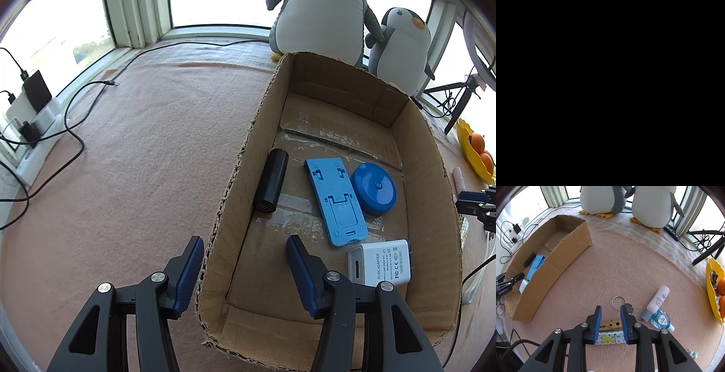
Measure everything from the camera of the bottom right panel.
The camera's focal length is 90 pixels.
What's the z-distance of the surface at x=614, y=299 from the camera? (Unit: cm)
15.1 centimeters
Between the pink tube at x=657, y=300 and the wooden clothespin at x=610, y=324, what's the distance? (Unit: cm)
8.6 centimeters
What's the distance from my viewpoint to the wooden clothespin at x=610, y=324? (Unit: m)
0.130 meters
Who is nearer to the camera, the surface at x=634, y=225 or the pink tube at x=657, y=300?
the pink tube at x=657, y=300
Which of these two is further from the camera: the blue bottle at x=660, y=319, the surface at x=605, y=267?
the surface at x=605, y=267
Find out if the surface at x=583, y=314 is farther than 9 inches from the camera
no
